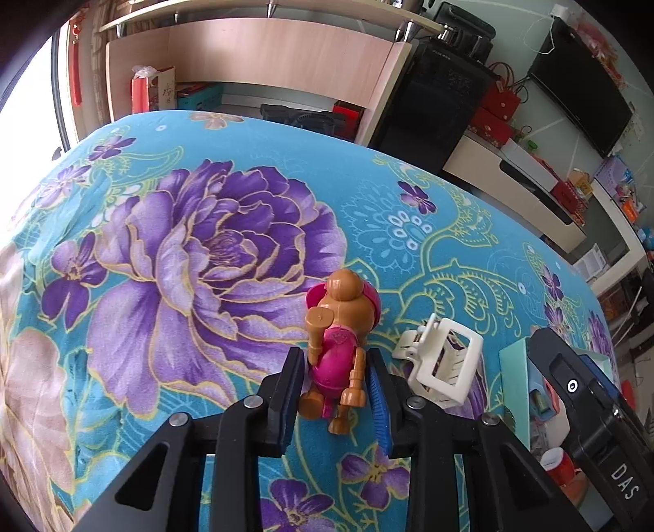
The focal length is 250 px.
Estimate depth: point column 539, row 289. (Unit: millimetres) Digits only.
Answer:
238
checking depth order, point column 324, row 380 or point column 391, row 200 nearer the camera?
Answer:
point column 324, row 380
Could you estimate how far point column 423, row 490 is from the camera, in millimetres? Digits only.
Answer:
42
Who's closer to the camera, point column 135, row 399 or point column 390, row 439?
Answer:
point column 390, row 439
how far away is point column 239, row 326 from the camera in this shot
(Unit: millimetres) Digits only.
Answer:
133
